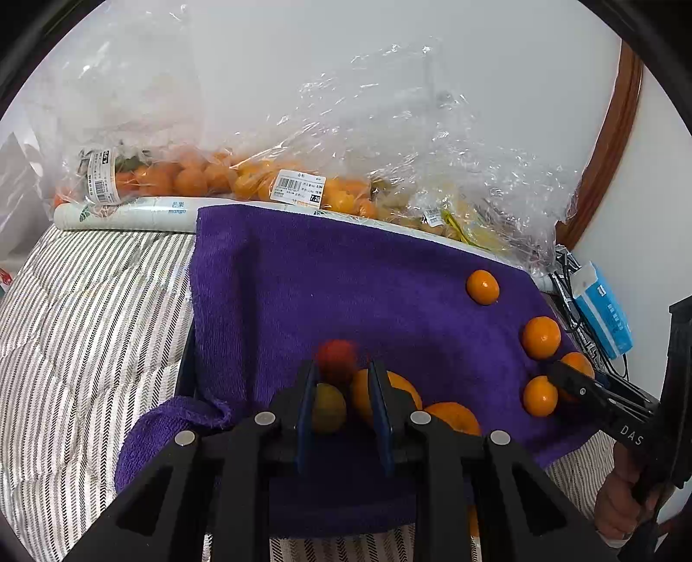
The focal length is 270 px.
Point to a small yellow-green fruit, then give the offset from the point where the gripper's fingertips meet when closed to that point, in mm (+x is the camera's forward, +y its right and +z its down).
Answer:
[328,409], offset (-10, -6, 17)

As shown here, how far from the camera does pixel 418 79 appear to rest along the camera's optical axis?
22.2 cm

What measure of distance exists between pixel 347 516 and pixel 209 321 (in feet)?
0.358

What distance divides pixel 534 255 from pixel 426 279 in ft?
0.598

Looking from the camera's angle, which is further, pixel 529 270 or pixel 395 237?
pixel 529 270

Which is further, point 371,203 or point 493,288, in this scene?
point 371,203

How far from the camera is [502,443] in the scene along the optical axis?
0.060 m

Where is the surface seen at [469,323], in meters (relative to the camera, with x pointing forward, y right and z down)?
(0.223, 0.117, 0.021)

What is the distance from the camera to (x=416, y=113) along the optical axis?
0.859ft

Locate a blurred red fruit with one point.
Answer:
(337, 359)

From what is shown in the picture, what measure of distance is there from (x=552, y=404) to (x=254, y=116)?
0.399 metres

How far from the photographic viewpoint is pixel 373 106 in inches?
9.68

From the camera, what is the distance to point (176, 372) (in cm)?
13.1

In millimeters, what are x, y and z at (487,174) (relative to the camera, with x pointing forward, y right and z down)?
(291, 195, -169)

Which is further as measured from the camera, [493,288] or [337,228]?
[493,288]

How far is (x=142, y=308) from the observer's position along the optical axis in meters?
0.147

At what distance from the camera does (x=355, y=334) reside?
0.180 m

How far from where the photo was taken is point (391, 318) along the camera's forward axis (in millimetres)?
199

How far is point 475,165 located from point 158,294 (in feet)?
1.238

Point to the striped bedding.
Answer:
[87, 302]
